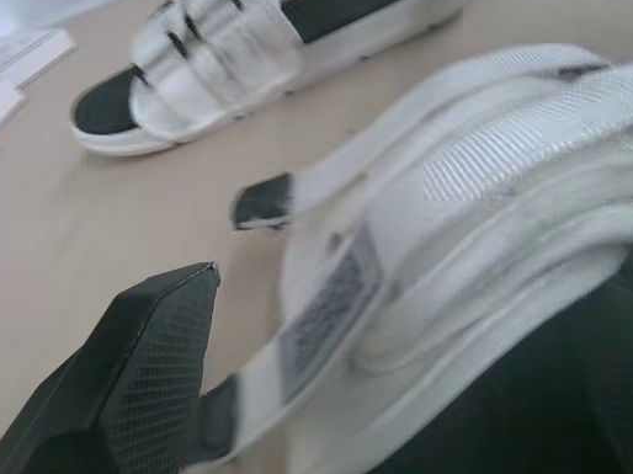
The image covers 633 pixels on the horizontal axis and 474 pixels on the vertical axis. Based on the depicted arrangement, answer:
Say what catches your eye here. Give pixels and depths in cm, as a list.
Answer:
- straps (505,211): 7.6 cm

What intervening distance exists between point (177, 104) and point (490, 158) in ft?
0.76

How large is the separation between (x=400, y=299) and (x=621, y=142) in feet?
0.14

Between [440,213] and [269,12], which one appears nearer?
[440,213]

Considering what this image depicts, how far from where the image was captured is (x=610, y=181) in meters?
0.07

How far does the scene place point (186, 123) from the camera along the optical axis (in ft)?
0.93

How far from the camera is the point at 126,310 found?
7.4cm

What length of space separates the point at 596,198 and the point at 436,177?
0.03 metres

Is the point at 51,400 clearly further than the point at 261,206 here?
No

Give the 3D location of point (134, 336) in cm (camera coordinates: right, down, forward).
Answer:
(-2.5, 1.4, 6.8)

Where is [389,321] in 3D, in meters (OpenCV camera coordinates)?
(0.013, 0.014, 0.081)

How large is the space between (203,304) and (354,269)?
1.24 inches

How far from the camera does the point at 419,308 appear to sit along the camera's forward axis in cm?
7.9

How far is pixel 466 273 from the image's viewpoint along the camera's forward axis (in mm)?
77

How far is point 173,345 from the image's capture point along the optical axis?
78mm

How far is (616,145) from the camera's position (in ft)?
0.24

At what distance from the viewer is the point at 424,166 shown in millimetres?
87

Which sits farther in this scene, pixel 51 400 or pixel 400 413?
pixel 400 413
